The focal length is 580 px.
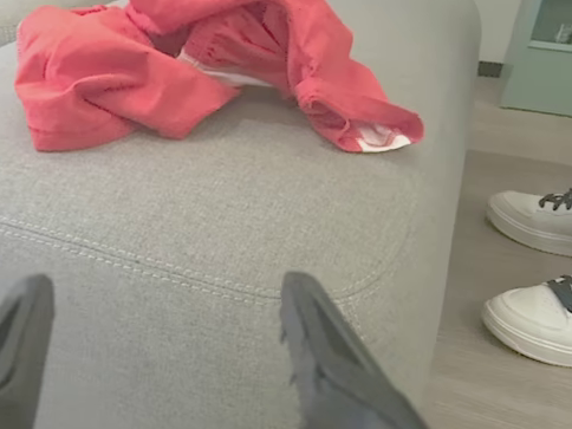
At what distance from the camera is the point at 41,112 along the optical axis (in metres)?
0.392

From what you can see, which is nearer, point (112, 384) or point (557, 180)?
point (112, 384)

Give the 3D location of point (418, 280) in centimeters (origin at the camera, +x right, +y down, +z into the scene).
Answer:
(8.8, 4.5, 41.6)

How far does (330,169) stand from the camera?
0.424 metres

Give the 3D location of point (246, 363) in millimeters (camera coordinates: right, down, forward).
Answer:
(-24, 88, 342)

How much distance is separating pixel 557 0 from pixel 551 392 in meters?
1.174

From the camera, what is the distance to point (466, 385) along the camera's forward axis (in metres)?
0.768

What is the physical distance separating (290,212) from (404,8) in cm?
57.4

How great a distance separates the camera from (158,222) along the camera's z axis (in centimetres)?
36.3

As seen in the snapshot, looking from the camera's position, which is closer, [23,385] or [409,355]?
[23,385]

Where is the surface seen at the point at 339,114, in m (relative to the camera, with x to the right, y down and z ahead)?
(0.037, -0.072, 0.432)

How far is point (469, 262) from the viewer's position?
100.2cm

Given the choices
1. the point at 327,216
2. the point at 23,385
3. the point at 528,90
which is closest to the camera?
the point at 23,385

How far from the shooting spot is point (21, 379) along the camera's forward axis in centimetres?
8.4

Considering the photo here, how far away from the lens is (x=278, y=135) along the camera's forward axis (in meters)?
0.446

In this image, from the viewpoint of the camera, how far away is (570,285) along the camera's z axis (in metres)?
0.829

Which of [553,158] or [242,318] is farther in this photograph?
[553,158]

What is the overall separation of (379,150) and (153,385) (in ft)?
0.790

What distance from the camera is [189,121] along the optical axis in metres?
0.420

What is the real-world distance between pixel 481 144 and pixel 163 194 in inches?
45.95

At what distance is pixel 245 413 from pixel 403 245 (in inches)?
6.03

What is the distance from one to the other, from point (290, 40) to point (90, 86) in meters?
0.144

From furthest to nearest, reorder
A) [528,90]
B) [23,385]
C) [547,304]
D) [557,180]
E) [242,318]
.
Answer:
1. [528,90]
2. [557,180]
3. [547,304]
4. [242,318]
5. [23,385]
